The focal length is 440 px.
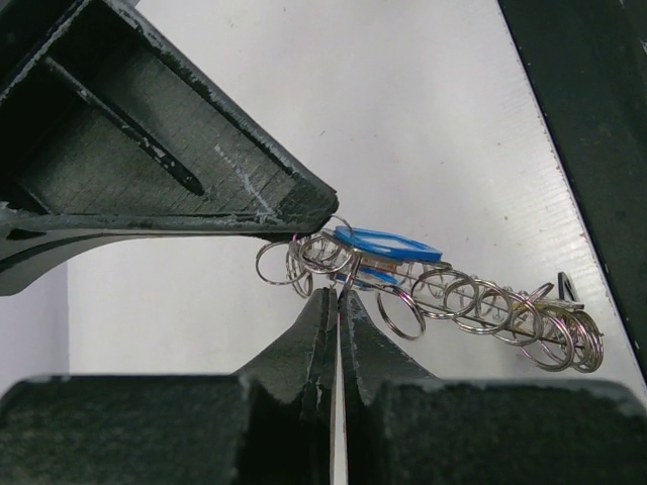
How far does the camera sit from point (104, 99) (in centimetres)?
12.0

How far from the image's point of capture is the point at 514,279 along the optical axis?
27.2 centimetres

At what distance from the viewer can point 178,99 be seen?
0.121 metres

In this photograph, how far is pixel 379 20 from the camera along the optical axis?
14.63 inches

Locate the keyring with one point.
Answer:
(437, 301)

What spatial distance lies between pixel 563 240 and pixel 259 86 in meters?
0.337

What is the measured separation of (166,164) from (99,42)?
0.124ft

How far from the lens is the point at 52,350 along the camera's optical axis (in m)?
0.660

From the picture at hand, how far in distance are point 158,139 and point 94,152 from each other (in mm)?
19

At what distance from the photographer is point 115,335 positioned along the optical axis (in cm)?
58.4

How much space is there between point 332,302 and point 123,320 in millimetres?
526

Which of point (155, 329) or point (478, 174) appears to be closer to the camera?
point (478, 174)

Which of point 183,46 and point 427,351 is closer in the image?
point 427,351

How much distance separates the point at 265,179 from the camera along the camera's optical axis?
4.61 inches

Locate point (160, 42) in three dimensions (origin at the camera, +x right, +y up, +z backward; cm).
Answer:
(-4.2, 5.1, -11.5)

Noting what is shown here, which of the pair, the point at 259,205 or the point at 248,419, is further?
the point at 259,205

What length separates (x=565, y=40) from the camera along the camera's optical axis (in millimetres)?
272

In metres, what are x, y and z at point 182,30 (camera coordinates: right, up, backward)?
(-0.183, 0.276, -0.580)
